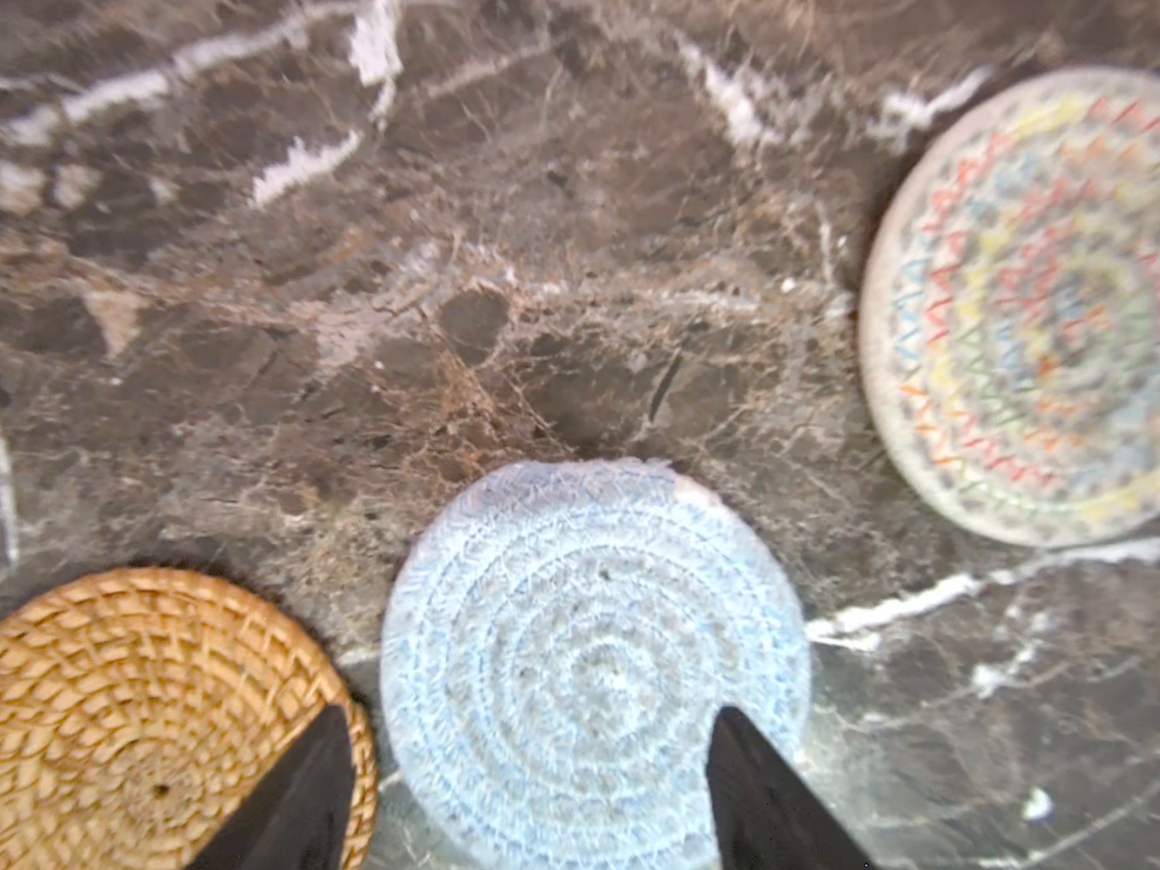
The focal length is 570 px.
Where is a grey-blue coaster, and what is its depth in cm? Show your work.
Position in the image: (570, 671)
Edge pixels: (379, 679), (812, 679)
Size in pixels = 812 - 379 = 433 px
True size ~ 10.7 cm
Depth = focal length * true size / size in pixels = 570 * 10.7 / 433 = 14.1 cm
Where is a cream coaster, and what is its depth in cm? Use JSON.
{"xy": [1070, 304], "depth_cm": 13.7}
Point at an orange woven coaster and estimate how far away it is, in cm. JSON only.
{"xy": [114, 743], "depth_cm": 13.9}
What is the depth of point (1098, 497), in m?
0.140
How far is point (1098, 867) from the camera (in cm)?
15.6
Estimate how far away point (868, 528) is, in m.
0.145
